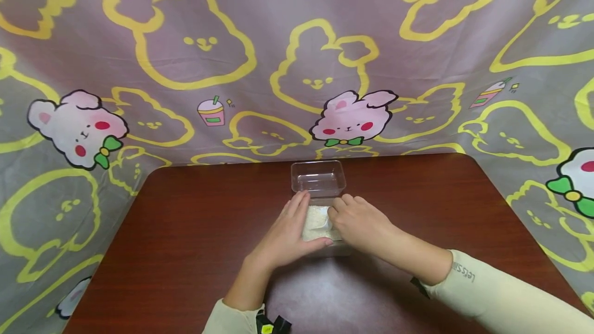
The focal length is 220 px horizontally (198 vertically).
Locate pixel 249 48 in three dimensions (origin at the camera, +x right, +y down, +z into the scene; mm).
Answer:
(-76, -210, 350)

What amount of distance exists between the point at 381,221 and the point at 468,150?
506 millimetres

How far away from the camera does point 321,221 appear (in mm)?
448

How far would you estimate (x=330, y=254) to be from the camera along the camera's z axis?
0.496 metres

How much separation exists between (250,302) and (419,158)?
25.99 inches

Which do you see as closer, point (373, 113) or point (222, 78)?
point (222, 78)

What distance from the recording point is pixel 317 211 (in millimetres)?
464

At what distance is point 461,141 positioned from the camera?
2.092ft

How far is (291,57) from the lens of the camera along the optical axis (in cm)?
35.9

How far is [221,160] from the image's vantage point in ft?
2.236

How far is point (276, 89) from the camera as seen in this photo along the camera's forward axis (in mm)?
418

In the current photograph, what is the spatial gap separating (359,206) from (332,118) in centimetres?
22.6

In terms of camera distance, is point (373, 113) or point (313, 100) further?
point (373, 113)

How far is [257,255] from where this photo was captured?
0.372m

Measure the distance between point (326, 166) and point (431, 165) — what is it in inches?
13.47

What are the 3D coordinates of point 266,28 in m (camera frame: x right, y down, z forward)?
(-0.046, -0.228, 0.326)

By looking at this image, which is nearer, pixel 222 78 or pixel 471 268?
pixel 471 268

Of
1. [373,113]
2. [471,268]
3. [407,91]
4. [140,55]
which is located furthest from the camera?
[373,113]

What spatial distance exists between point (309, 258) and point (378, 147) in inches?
14.48

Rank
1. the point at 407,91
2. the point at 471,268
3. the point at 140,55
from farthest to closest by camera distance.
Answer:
1. the point at 407,91
2. the point at 140,55
3. the point at 471,268

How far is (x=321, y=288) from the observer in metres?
0.452

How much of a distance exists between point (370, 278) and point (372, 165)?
38.9cm

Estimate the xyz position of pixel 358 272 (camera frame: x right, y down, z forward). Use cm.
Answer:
(13.2, 25.1, 47.0)
